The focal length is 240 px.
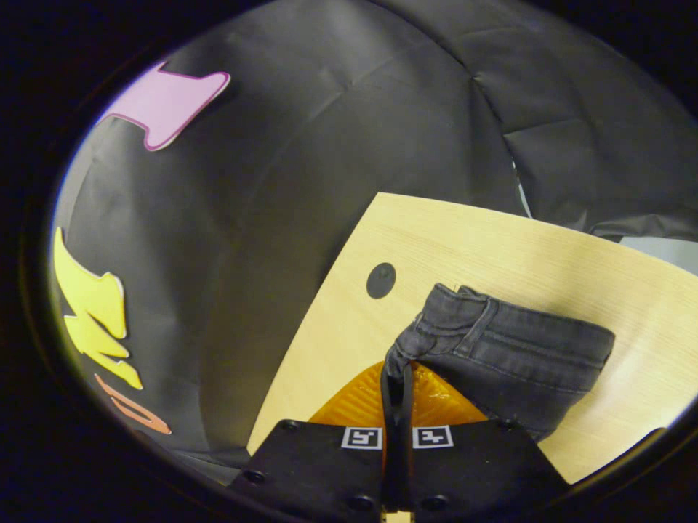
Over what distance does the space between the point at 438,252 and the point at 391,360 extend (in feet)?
0.506

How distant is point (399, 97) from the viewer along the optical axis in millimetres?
320

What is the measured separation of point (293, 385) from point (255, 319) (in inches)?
5.91

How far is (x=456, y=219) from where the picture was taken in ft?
0.803

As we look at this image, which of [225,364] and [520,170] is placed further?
[520,170]

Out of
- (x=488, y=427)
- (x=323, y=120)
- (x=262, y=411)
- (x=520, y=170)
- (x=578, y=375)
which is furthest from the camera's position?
(x=520, y=170)

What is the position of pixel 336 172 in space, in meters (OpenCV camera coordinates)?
(-0.026, -0.165, 0.360)

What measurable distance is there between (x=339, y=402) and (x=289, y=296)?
319mm

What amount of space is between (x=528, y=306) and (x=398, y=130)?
1.246ft

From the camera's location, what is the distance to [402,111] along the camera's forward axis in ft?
1.097

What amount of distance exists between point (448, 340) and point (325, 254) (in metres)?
0.289

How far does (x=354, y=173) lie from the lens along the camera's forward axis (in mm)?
373

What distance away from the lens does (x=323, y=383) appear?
0.304 metres

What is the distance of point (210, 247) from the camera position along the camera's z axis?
30.3 centimetres

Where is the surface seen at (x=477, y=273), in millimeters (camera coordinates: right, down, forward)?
(121, 13, 197)

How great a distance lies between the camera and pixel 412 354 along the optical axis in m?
0.150

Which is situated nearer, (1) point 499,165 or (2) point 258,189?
(2) point 258,189

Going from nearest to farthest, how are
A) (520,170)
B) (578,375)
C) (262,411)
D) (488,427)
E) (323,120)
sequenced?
(488,427) < (578,375) < (323,120) < (262,411) < (520,170)

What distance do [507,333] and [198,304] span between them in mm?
400

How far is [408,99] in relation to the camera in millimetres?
323

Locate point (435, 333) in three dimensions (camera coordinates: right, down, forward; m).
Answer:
(0.062, 0.060, 0.155)

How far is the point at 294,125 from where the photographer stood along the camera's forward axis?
0.980 feet
